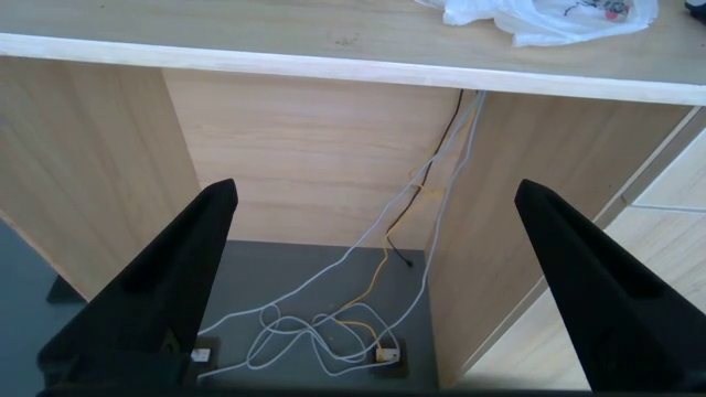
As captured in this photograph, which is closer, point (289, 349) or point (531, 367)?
point (531, 367)

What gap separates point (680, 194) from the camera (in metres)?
0.454

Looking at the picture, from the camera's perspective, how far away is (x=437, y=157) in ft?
3.495

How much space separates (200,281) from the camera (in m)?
0.098

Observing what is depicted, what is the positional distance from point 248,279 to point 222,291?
0.096 m

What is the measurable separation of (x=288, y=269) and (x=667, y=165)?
112.7 centimetres

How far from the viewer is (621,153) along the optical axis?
47.8cm

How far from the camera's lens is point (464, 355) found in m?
0.956

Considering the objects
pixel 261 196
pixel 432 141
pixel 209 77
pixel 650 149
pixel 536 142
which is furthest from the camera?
pixel 261 196

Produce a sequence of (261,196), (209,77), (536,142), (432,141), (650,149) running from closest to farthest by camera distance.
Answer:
(650,149)
(536,142)
(209,77)
(432,141)
(261,196)

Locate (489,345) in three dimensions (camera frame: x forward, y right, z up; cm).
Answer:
(82.8, 29.1, -30.4)

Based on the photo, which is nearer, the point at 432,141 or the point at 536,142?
the point at 536,142

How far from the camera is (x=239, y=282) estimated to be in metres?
1.291

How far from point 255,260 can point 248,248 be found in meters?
0.062

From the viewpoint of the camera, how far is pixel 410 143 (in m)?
1.042

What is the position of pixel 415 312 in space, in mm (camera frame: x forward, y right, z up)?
(1274, 194, -355)

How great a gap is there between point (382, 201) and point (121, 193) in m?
0.740

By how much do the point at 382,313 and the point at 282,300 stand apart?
13.60 inches

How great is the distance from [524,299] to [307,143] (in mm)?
683

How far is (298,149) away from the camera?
1.063 m

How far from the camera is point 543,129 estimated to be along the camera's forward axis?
65.5cm

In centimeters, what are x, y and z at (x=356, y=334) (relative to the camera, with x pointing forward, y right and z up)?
(120.9, -0.8, -41.0)

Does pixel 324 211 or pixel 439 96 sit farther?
pixel 324 211
